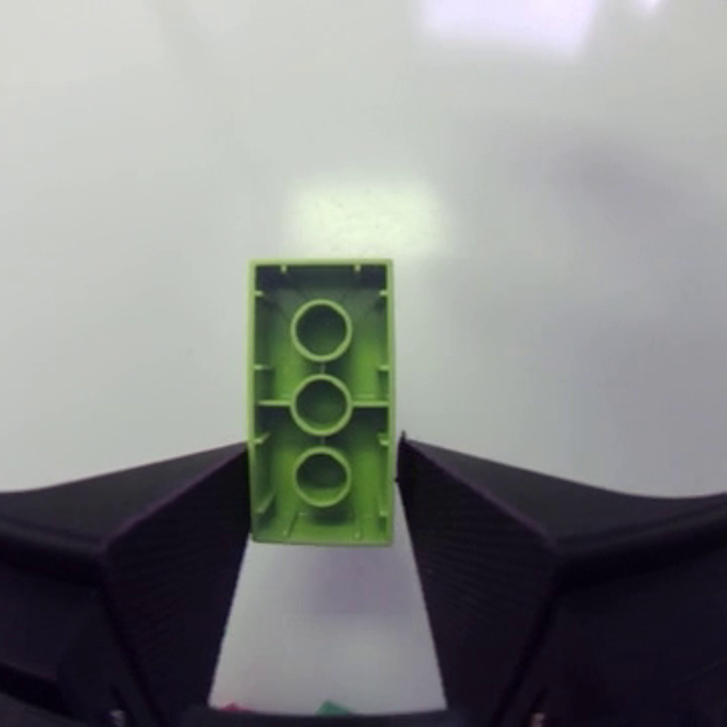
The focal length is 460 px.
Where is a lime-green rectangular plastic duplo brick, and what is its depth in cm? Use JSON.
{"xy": [318, 299], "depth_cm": 9.3}
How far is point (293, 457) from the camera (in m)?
0.099
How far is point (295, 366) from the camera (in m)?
0.101
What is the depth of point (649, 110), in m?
0.190
